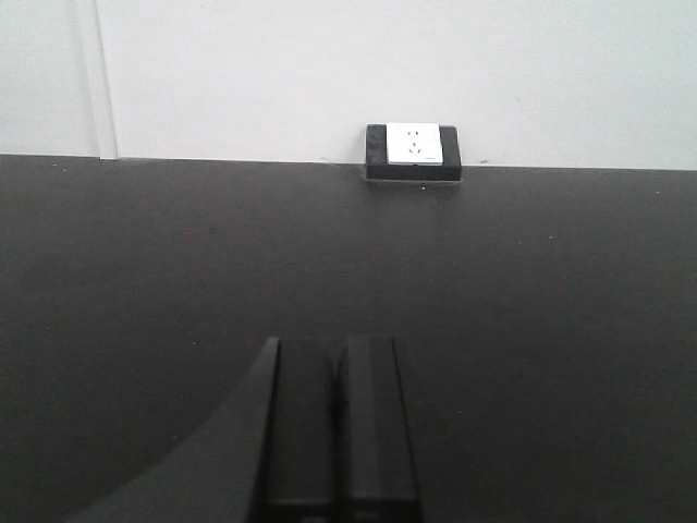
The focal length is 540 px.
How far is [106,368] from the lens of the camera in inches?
15.39

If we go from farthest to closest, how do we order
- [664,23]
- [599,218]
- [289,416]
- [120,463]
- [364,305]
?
[664,23] → [599,218] → [364,305] → [120,463] → [289,416]

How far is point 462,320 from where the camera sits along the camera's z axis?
1.518 feet

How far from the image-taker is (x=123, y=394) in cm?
36.6

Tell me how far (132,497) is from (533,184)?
81.4 cm

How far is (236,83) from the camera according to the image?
84.2 centimetres

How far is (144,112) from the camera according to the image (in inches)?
33.93

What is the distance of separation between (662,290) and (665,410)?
192mm

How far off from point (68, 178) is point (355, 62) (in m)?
0.457

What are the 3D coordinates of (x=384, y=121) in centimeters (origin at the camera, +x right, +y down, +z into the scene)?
(7.7, -18.7, 86.6)

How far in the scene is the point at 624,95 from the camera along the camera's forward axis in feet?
2.762

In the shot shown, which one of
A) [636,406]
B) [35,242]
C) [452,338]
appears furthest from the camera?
[35,242]

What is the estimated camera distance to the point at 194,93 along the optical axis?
2.786 ft

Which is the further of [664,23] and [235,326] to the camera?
[664,23]

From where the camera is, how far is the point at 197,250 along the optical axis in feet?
1.895

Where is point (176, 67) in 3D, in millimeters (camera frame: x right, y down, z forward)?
(-246, -263, 833)

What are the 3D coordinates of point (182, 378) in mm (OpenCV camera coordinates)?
(-110, 99, 383)

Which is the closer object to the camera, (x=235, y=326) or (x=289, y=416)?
(x=289, y=416)

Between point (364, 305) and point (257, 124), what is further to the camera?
point (257, 124)

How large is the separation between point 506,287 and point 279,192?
1.165ft

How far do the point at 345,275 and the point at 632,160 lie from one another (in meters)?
0.614

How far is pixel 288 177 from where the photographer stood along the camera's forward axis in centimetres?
81.8
